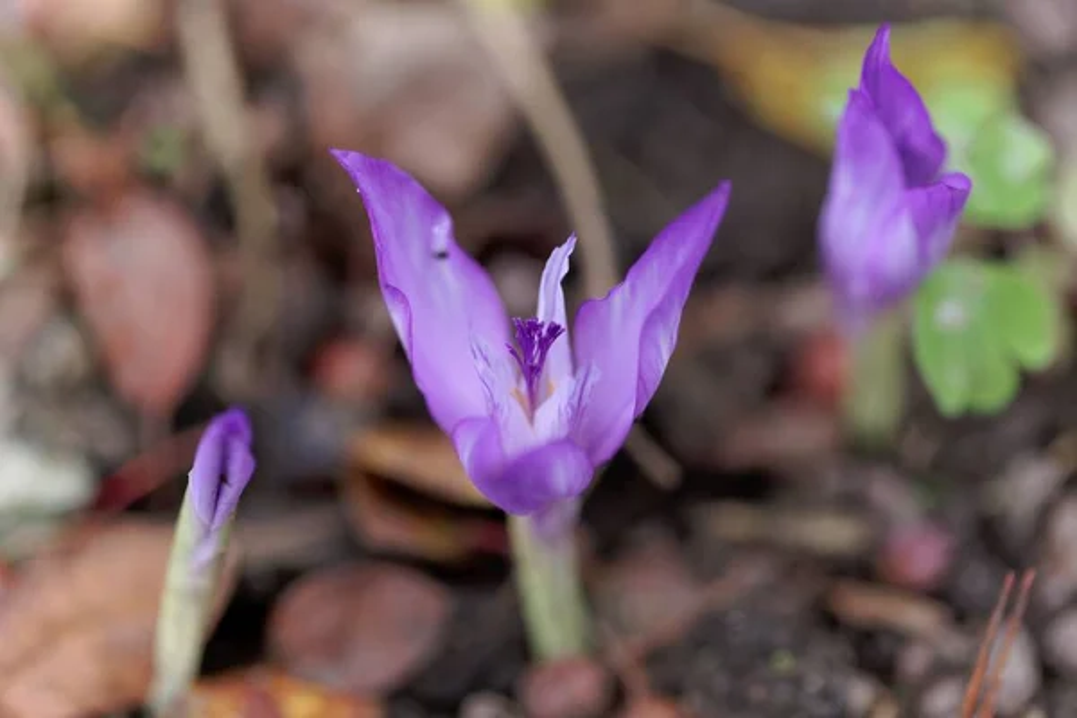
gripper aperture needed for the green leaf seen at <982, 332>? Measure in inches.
Roughly 0.8 in.
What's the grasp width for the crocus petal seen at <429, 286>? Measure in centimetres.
About 1.1 cm across.
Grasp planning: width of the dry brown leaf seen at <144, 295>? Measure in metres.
Somewhere near 0.020 m.
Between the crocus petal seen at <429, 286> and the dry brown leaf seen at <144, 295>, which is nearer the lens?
That would be the crocus petal.
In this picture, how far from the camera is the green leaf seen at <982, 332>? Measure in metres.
The camera is 0.253 m from the green leaf seen at <982, 332>.
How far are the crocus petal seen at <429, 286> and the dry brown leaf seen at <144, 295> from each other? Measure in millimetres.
78 mm or so.
